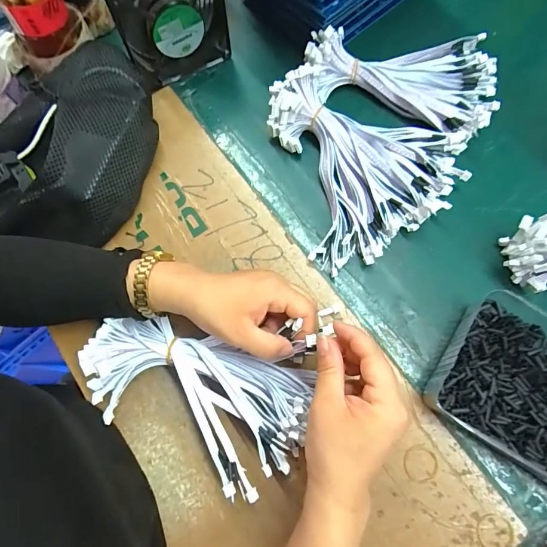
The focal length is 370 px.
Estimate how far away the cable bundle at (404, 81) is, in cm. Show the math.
Edge pixels: (304, 60), (496, 69)
Actual size ≈ 22.7 cm
Size in the image = sqrt((496 - 304)^2 + (69 - 60)^2) = 192 px
Distance from the camera = focal length * actual size / size in the image = 370 * 22.7 / 192 = 43.7 cm
